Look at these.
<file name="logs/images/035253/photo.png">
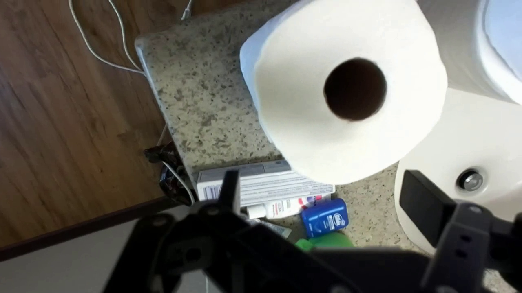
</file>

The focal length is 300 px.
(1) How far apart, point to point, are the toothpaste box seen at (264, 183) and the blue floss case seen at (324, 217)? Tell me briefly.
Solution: Best guess: 0.087 metres.
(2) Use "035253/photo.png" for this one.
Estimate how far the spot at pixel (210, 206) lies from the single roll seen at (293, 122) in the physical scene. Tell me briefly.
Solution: Roughly 0.102 metres in a straight line.
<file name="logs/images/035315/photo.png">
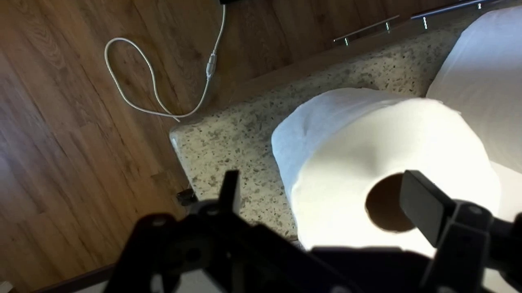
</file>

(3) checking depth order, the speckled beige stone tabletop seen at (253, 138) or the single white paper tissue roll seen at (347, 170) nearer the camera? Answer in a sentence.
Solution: The single white paper tissue roll sits closer.
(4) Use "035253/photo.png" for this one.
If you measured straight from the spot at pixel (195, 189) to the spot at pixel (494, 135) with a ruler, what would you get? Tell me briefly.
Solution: Approximately 0.374 metres.
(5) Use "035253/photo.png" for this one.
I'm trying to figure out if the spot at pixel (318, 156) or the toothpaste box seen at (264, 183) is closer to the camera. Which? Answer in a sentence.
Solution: Pretty sure it's the spot at pixel (318, 156).
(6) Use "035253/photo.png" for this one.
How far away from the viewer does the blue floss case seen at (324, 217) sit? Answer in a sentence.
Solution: The blue floss case seen at (324, 217) sits about 0.344 metres away.
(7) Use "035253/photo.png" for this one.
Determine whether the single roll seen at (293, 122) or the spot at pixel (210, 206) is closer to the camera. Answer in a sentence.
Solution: That's the spot at pixel (210, 206).
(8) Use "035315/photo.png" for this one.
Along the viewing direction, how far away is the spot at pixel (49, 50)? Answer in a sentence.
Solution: That's 1.101 metres.
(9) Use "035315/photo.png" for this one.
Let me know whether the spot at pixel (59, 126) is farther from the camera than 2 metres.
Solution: no
